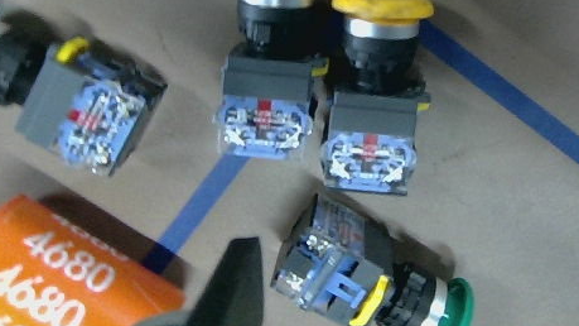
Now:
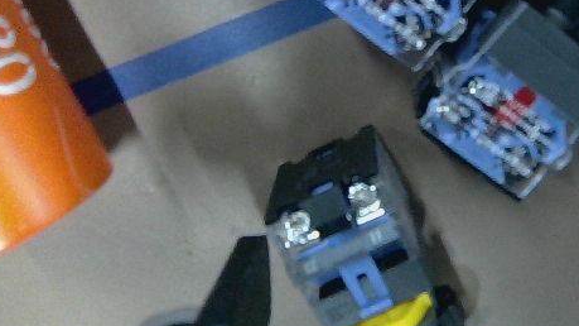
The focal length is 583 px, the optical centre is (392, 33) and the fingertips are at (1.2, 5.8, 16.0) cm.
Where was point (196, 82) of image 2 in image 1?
[207, 222]
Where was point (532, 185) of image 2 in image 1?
[407, 182]
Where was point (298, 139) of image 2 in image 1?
[280, 225]
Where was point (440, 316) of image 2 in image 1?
[405, 283]
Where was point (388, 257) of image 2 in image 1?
[348, 267]
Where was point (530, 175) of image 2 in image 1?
[402, 177]
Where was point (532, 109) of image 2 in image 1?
[378, 143]
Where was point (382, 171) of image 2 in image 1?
[322, 221]
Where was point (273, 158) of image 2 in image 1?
[273, 243]
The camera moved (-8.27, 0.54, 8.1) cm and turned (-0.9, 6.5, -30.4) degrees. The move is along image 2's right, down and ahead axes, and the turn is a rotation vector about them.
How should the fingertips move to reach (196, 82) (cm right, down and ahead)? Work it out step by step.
In image 1: (207, 222)
Lens distortion: small
With the camera's turn undone = (207, 222) rotated by (0.9, -6.5, 30.4) degrees = (62, 79)
Shift in x = 62 - 196 = -134 px
Pixels from centre = 62 - 392 = -330 px
Depth = (focal length * move right - pixels from centre * move ahead) / shift = (583 * (-8.27) - (-330) * 8.1) / (-134) = (-4821.41 - (-2673)) / (-134) = -2148.41 / (-134) = 16.0 cm
Right of the camera = (x - centre x) * depth / focal length = (196 - 392) * 16.0 / 583 = -5.4 cm
Down from the camera = (y - centre y) * depth / focal length = (82 - 33) * 16.0 / 583 = 1.3 cm
From the fingertips = (right, down, depth) - fingertips = (-5.4, 1.3, 16.0) - (1.2, 5.8, 16.0) = (-6.6, -4.5, 0.0) cm
Between the fingers? no
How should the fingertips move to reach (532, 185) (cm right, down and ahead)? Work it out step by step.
In image 1: (407, 182)
Lens distortion: small
With the camera's turn undone = (407, 182) rotated by (0.9, -6.5, 30.4) degrees = (268, 144)
Shift in x = 268 - 532 = -264 px
Pixels from centre = 268 - 392 = -124 px
Depth = (focal length * move right - pixels from centre * move ahead) / shift = (583 * (-8.27) - (-124) * 8.1) / (-264) = (-4821.41 - (-1004.4)) / (-264) = -3817.01 / (-264) = 14.5 cm
Right of the camera = (x - centre x) * depth / focal length = (532 - 392) * 14.5 / 583 = 3.5 cm
Down from the camera = (y - centre y) * depth / focal length = (185 - 33) * 14.5 / 583 = 3.8 cm
From the fingertips = (right, down, depth) - fingertips = (3.5, 3.8, 14.5) - (1.2, 5.8, 16.0) = (2.3, -2.0, -1.5) cm
Between the fingers? no
